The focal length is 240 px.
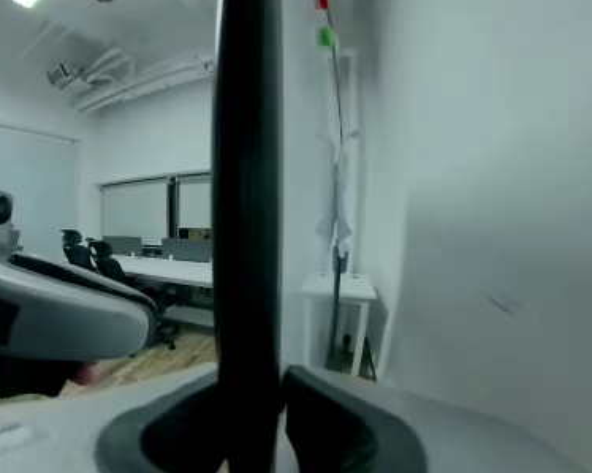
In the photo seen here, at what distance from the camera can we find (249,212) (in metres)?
0.069

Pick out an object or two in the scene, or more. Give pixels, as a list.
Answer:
- small white table (356,288)

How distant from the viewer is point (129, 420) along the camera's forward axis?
0.045m

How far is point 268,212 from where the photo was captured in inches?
2.82

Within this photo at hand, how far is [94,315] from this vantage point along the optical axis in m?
0.068

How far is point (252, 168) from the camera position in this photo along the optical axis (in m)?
0.067

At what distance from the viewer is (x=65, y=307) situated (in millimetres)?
61

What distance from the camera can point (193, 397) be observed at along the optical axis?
0.067m
